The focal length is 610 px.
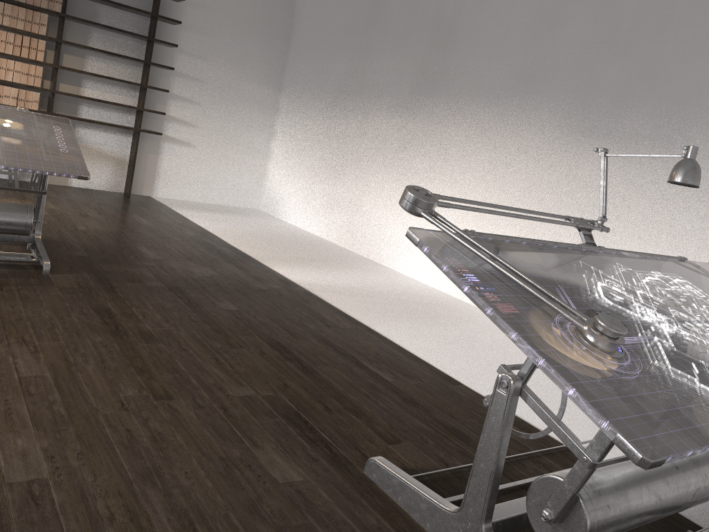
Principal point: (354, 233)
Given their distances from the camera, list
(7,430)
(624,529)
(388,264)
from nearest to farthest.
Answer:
(624,529)
(7,430)
(388,264)

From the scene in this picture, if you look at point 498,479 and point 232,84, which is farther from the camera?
point 232,84

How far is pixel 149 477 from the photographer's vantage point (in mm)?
1893

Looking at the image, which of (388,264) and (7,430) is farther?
(388,264)

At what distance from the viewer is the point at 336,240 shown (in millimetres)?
7094

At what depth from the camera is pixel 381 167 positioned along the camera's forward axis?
6.52 m

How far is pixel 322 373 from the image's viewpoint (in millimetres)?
3029

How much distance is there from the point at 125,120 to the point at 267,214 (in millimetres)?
2160

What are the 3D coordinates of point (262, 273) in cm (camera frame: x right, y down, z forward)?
(-74, 31, 488)

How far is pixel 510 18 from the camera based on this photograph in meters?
5.26

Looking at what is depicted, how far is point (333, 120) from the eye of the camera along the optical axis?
24.1ft

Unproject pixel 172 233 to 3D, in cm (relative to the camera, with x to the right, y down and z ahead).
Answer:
(-170, 0, 571)

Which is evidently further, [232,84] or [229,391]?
[232,84]

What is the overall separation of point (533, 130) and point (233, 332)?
2.98 meters

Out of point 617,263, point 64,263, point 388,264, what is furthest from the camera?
point 388,264

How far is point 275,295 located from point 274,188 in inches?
168

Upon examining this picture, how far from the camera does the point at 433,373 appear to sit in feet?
11.1

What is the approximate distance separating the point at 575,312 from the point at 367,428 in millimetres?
1155

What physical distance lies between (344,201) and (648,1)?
3718 mm

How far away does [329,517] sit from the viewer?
6.15 feet

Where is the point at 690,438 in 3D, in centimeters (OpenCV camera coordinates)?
(75, 46, 138)

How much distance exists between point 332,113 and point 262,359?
189 inches

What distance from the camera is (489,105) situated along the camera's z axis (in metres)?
5.36
